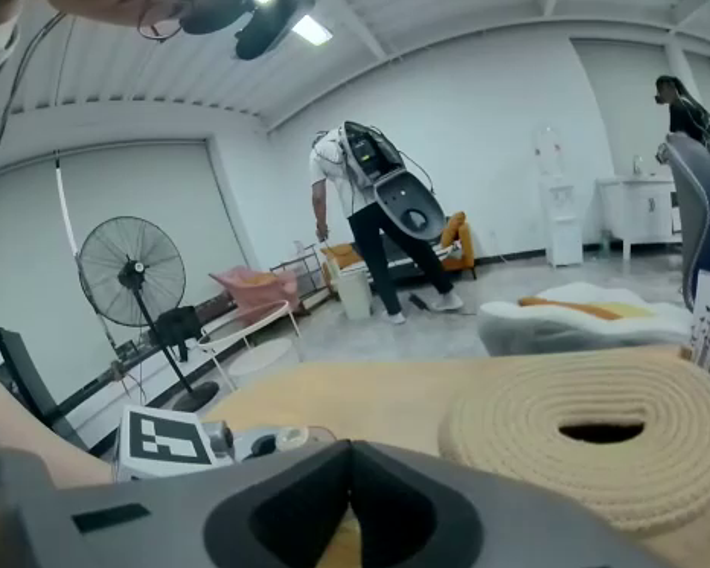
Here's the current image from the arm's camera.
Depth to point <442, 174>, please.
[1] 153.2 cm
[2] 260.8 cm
2
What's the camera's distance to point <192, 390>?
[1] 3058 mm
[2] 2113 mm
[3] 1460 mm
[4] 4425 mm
3
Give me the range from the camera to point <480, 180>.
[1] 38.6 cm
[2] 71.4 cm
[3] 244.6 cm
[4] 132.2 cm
3
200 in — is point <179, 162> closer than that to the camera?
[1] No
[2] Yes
2
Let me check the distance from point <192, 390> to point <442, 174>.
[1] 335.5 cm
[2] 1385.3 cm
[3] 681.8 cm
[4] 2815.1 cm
1
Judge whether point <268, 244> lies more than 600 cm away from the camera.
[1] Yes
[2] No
2
